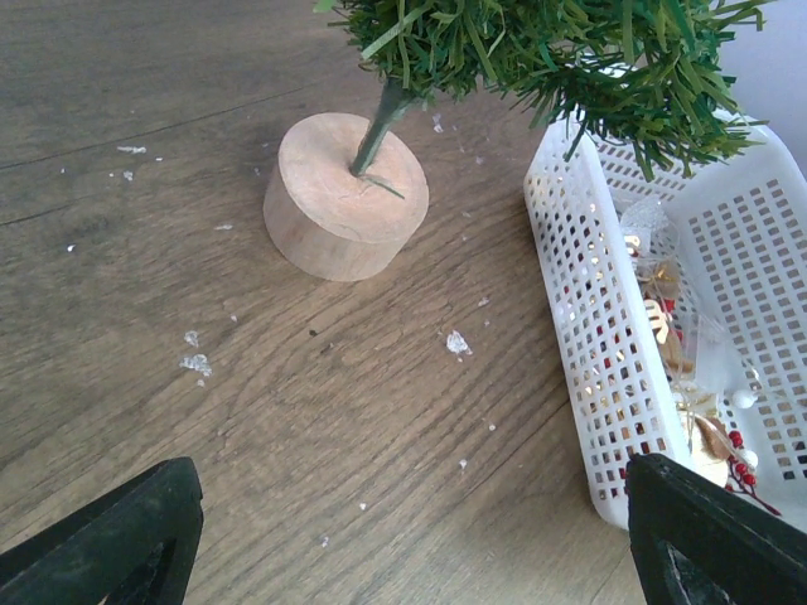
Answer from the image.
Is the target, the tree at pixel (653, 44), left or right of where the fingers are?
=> right
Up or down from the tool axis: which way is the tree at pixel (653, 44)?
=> up
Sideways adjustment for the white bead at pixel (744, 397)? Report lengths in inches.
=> 11.0 inches to the right
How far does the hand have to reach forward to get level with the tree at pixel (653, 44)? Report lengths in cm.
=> 7.8 centimetres
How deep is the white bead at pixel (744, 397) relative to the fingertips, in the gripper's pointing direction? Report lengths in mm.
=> 266 millimetres
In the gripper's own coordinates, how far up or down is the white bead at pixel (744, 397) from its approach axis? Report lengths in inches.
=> 6.6 inches down
